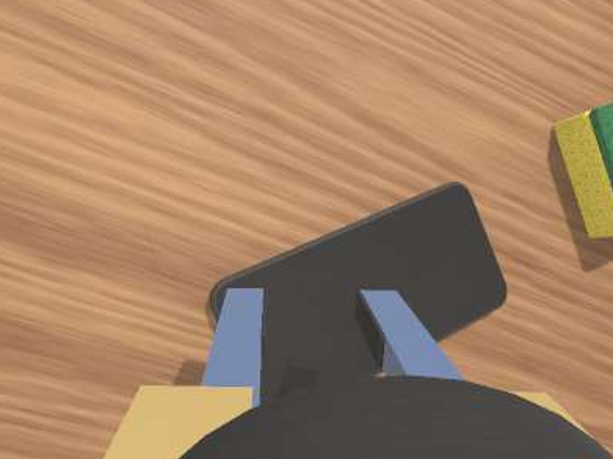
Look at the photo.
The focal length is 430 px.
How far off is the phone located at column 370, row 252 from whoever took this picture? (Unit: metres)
0.214
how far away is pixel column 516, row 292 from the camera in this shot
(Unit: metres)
0.250
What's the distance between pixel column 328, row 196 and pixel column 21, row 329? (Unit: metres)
0.150
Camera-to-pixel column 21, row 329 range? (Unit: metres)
0.168
